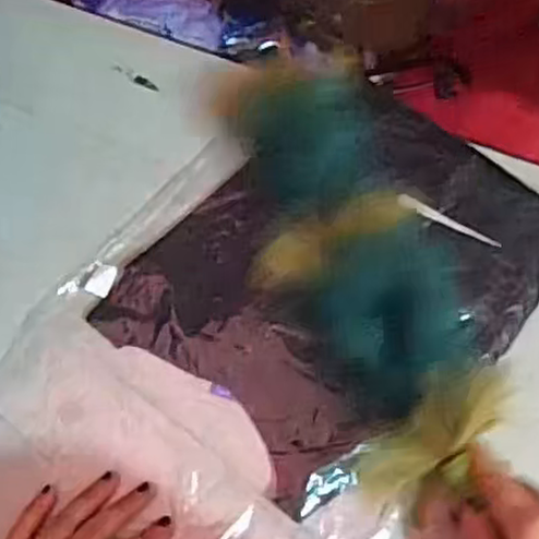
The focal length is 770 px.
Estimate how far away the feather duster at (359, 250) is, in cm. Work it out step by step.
Edge pixels: (246, 67), (463, 493)
Actual size ~ 33.4 cm
Size in pixels = sqrt((463 - 246)**2 + (493 - 67)**2) = 478 px
Depth = focal length * actual size / size in pixels = 770 * 33.4 / 478 = 53.8 cm
